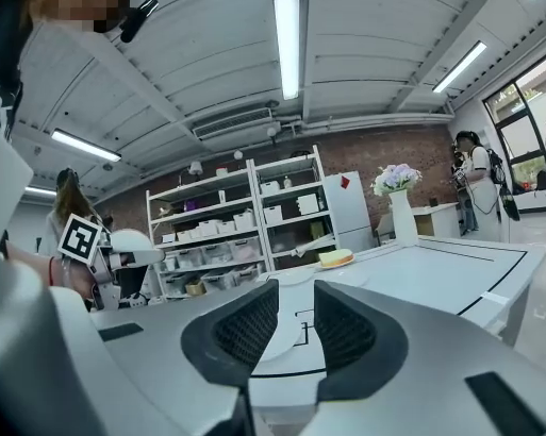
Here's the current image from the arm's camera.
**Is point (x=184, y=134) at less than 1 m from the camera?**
No

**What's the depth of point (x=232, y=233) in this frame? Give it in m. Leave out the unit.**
2.31

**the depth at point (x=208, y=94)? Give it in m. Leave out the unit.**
1.81

